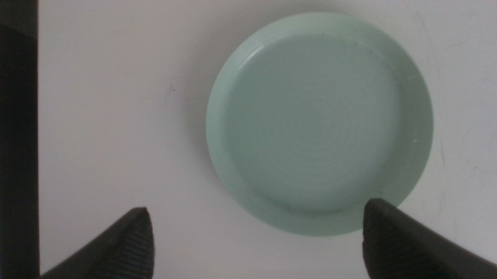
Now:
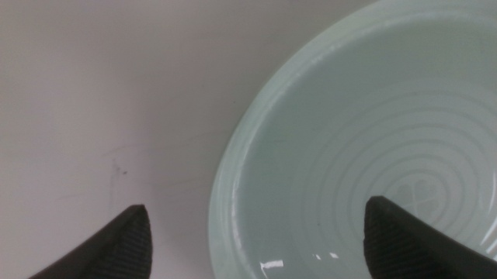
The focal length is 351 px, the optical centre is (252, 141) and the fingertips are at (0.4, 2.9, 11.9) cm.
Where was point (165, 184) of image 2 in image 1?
[192, 98]
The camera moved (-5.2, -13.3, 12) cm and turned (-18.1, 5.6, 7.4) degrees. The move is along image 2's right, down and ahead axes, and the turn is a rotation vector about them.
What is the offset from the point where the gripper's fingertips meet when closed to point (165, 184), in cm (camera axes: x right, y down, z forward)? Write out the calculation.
In image 1: (192, 98)
Lens distortion: small
Corrected for the turn = (192, 98) rotated by (18.1, -5.6, -7.4) degrees = (135, -14)
Parallax in y = -14 - 184 = -198 px
Pixels from centre = -14 - 141 = -155 px
Depth = (focal length · move down - pixels from centre · move ahead) / parallax = (351 · (-13.3) - (-155) · 12) / (-198) = (-4668.3 - (-1860)) / (-198) = -2808.3 / (-198) = 14.2 cm
Right of the camera = (x - centre x) · depth / focal length = (165 - 252) · 14.2 / 351 = -3.5 cm
Down from the camera = (y - centre y) · depth / focal length = (184 - 141) · 14.2 / 351 = 1.7 cm
From the fingertips = (right, down, depth) - fingertips = (-3.5, 1.7, 14.2) - (0.4, 2.9, 11.9) = (-3.9, -1.2, 2.3) cm
Would closing now pinch that exact spot? no
